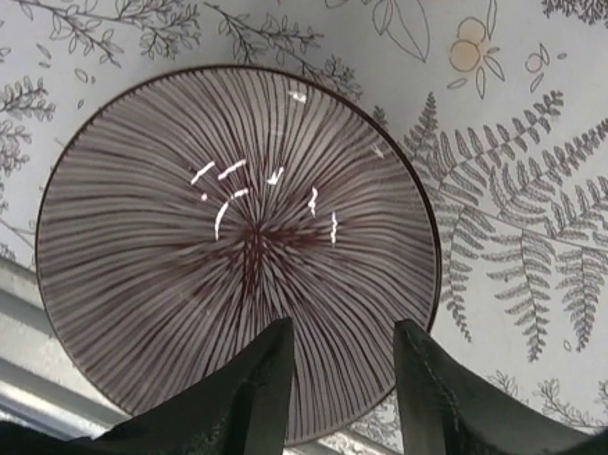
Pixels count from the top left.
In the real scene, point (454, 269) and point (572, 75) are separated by 0.08 metres, point to point.
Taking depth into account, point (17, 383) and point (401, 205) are 0.18 metres apart.
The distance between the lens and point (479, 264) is 0.21 metres.
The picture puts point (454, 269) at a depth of 0.21 metres.
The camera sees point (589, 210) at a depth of 0.20 metres.
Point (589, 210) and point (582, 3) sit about 0.07 metres from each other.
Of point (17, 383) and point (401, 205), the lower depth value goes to point (401, 205).
